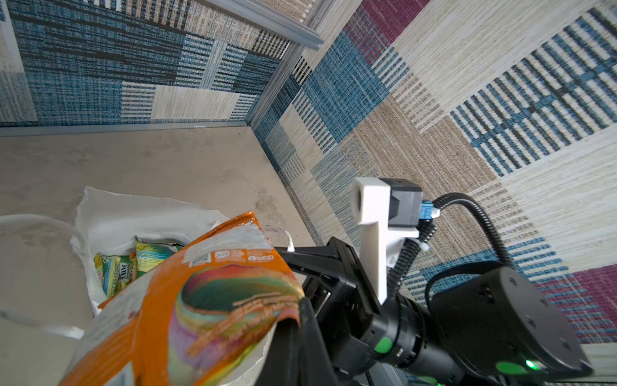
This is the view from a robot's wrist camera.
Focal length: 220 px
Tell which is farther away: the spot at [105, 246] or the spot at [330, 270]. The spot at [105, 246].
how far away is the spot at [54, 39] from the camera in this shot ~368mm.
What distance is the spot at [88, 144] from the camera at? ~480mm.
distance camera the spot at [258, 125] ~876mm.
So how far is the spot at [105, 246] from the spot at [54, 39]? ~348mm.
